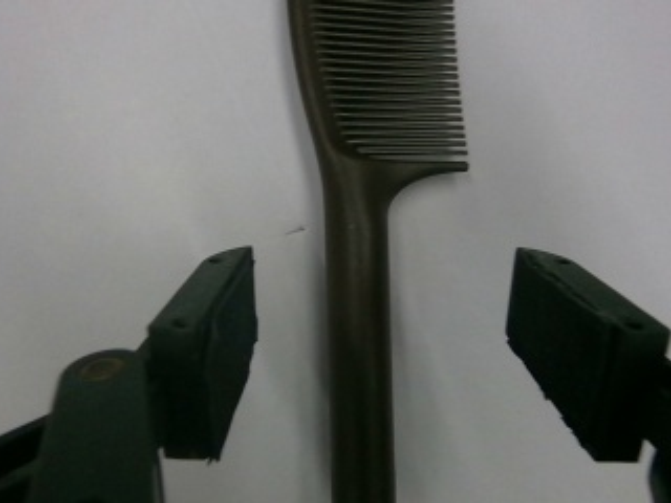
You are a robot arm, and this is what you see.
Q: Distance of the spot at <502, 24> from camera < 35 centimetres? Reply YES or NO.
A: YES.
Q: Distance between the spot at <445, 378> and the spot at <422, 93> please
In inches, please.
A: 3.6 inches.
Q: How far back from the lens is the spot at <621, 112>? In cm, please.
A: 14.9 centimetres.
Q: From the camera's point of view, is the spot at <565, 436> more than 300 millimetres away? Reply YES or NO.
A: NO.
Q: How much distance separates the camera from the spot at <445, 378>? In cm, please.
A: 14.7 centimetres.
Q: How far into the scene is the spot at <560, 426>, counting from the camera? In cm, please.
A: 15.1 centimetres.
